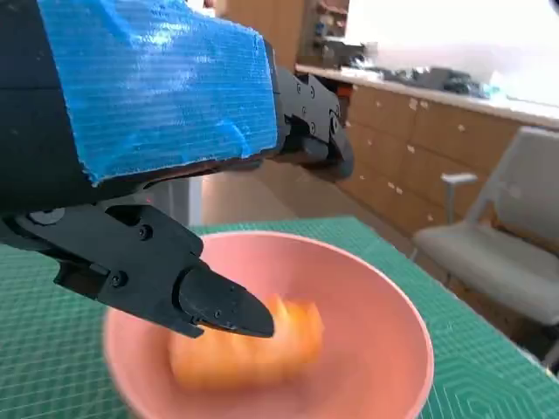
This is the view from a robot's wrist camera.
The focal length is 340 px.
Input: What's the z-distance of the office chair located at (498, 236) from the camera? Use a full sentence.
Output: Measured from the camera, the office chair located at (498, 236) is 1.254 metres away.
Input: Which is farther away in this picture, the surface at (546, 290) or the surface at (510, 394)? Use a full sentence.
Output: Depth comparison of the surface at (546, 290) and the surface at (510, 394): the farther is the surface at (546, 290).
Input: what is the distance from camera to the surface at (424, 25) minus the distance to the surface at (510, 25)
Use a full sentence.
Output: Behind the surface at (510, 25), at a greater camera distance, sits the surface at (424, 25), by 0.464 metres.
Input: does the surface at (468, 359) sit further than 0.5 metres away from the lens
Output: no
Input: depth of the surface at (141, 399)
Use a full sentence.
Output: Relative to the camera, the surface at (141, 399) sits at a depth of 0.150 metres.
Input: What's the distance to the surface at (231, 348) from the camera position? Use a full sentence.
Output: Seen from the camera, the surface at (231, 348) lies at a depth of 0.199 metres.
